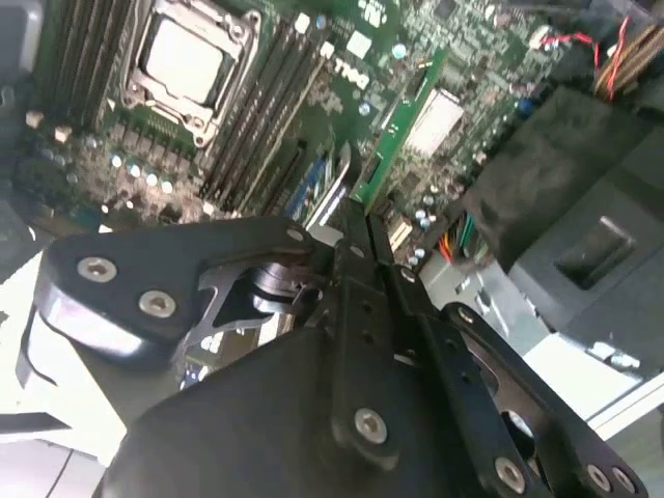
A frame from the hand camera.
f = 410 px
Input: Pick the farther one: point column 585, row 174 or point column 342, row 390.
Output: point column 585, row 174
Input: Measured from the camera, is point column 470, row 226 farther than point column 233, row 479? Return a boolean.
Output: true
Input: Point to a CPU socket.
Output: column 185, row 62
